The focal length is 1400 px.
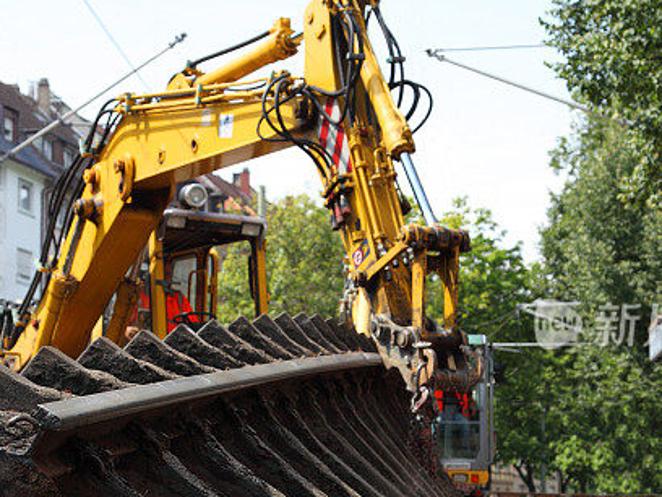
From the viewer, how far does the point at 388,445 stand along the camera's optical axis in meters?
6.96

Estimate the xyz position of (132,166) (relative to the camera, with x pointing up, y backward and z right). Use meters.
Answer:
(0.70, -11.92, -1.70)

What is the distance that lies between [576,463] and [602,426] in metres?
1.66

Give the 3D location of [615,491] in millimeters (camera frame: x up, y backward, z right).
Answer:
(-8184, -47401, 9587)

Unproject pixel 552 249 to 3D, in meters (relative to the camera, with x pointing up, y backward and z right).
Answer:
(-0.05, -54.86, 8.56)

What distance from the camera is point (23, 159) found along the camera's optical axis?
6223cm

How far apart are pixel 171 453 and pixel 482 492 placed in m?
23.0

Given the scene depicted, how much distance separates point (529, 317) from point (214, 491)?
183 feet

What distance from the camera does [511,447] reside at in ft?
178

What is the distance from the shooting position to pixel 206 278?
42.8 feet

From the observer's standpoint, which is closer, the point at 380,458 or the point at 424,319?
the point at 380,458

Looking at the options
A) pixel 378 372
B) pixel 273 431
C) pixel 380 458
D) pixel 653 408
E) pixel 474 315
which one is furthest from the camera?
pixel 474 315

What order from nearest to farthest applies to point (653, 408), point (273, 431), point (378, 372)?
point (273, 431) < point (378, 372) < point (653, 408)

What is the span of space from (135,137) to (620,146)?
1426 inches

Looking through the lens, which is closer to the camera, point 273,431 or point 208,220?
point 273,431

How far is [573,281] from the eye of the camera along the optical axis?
46333 millimetres

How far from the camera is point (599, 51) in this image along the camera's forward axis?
80.2ft

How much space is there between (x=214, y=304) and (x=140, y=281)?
94 cm

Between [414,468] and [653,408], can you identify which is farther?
[653,408]

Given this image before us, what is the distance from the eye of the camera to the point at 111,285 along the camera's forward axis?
12101mm

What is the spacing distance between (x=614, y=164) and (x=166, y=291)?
3640 centimetres

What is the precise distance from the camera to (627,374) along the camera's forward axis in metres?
44.7

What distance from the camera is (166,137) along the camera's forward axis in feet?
38.8
